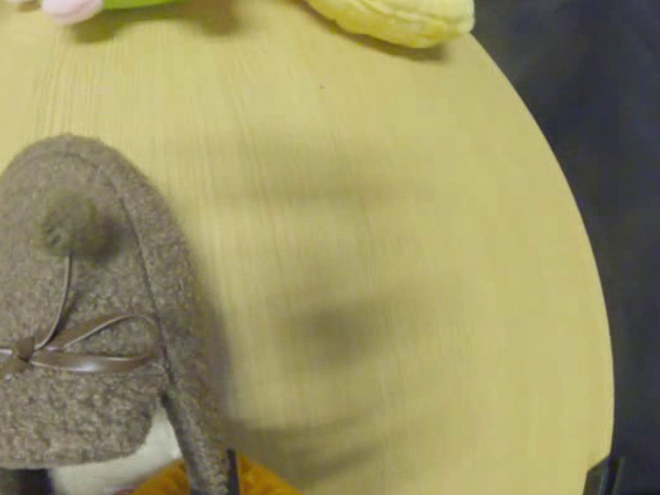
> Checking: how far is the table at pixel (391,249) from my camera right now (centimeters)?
Seen from the camera, the table at pixel (391,249) lies at a depth of 24.0 centimeters.
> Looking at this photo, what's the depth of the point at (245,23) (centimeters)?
Measured from the camera, the point at (245,23) is 29.0 centimeters away.
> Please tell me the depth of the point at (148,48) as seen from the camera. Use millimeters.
The point at (148,48) is at a depth of 243 millimeters.
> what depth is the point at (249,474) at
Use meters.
Along the camera's viewing axis, the point at (249,474) is 0.114 meters out.
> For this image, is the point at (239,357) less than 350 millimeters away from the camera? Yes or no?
Yes.
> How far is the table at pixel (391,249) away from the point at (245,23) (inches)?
From the table at pixel (391,249) to the point at (245,23) it is 9.4 inches.
